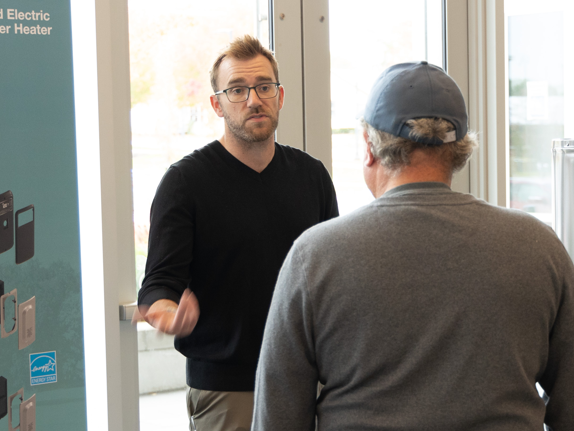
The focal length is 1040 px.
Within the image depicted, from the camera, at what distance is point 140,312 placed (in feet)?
8.29

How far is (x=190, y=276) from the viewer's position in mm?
2749

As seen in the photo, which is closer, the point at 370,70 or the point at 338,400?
the point at 338,400

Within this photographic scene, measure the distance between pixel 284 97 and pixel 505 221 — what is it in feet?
8.96

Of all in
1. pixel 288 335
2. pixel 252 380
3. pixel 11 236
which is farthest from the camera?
pixel 11 236

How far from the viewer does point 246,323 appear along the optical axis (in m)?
2.74

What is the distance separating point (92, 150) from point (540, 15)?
9.15ft

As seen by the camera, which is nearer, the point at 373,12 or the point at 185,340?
the point at 185,340

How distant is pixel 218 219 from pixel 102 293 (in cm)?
111

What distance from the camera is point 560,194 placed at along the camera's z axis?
334 cm

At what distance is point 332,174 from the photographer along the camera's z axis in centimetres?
436

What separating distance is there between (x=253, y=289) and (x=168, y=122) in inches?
56.0

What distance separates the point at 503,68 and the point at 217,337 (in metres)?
2.43

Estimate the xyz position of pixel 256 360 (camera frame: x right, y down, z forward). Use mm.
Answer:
(-80, 390, 2819)

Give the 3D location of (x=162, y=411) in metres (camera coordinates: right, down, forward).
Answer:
(-0.48, 0.76, 4.08)

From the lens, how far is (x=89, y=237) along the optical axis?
149 inches

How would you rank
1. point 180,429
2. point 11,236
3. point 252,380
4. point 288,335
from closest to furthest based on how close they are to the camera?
point 288,335, point 252,380, point 11,236, point 180,429

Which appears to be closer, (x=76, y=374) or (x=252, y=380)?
(x=252, y=380)

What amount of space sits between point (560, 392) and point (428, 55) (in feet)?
10.6

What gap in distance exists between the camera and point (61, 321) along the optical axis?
3.40 meters

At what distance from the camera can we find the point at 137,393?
3.82 m

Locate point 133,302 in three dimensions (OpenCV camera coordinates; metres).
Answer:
(-0.55, 0.31, 3.82)

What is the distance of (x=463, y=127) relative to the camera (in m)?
1.56
